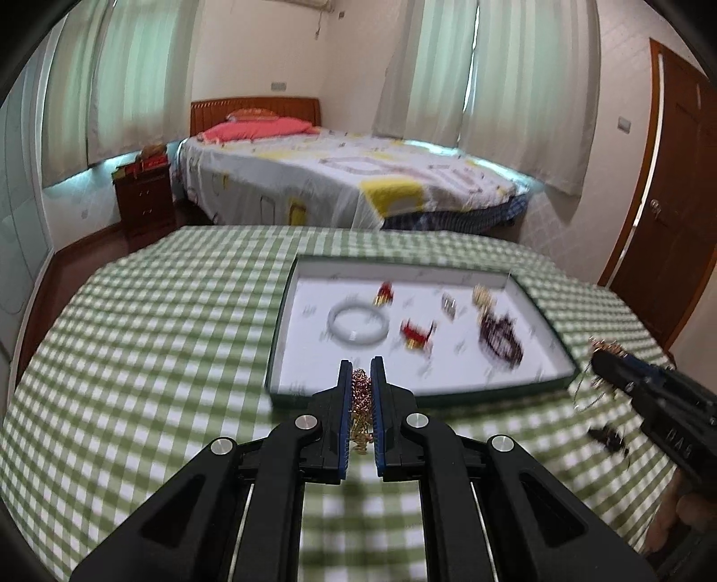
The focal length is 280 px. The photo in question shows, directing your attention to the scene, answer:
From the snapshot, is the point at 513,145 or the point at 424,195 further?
the point at 513,145

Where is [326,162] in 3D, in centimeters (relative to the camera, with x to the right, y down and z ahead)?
(-11.0, -41.7, 75.9)

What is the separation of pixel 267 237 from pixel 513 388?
1.442 ft

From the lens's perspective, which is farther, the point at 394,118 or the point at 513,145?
the point at 394,118

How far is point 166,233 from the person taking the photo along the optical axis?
5.079 feet

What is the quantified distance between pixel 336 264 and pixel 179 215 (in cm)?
207.2

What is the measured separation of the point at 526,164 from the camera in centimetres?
130.9

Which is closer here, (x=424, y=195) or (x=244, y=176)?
(x=424, y=195)

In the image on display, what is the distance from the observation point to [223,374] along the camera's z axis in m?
0.234

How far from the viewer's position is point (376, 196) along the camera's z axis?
59.5cm

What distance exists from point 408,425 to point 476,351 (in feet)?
0.821

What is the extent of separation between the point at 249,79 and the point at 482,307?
2.724 meters

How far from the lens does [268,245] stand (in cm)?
44.0

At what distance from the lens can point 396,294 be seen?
0.366 metres

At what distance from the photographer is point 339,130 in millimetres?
2314

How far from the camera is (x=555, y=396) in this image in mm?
245

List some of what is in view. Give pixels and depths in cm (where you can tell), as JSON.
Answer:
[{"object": "dark bead bracelet", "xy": [500, 340]}, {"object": "bed", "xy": [341, 179], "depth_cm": 60.2}, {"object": "wooden door", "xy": [668, 215]}, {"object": "pale jade bangle", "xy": [357, 326]}, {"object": "nightstand", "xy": [144, 202], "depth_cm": 140.3}, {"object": "green tray", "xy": [453, 394], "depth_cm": 21.2}]

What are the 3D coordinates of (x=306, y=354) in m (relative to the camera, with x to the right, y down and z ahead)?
(-0.056, 0.055, 0.269)
